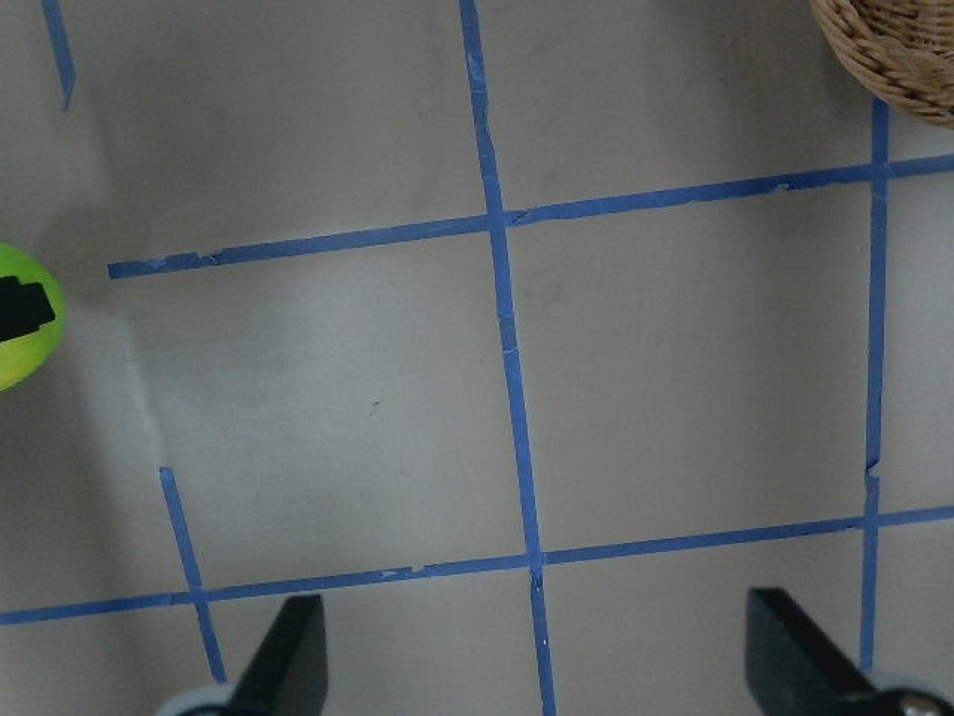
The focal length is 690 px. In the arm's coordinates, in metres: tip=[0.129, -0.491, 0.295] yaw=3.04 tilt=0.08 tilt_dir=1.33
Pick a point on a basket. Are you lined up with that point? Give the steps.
Basket: at (902, 29)
Going straight down, the gripper lands at: (504, 357)
Gap right in the image ≈ 0.227 m
Gap up in the image ≈ 0.190 m
Image right, in the arm's axes = (cos(yaw), sin(yaw)) = (cos(3.04), sin(3.04)) = (-0.995, 0.101)
Image up, in the arm's axes = (-sin(yaw), cos(yaw)) = (-0.101, -0.995)
Move = gap right * image right + gap up * image up = 0.227 * (-0.995, 0.101) + 0.190 * (-0.101, -0.995) = (-0.245, -0.166) m
Target = tip + move = (0.129, -0.491) + (-0.245, -0.166) = (-0.116, -0.657) m
Distance to move = sqrt((-0.245)^2 + (-0.166)^2) = 0.296 m
Lined up (within 0.02 m)? 0.296 >= 0.02, so no
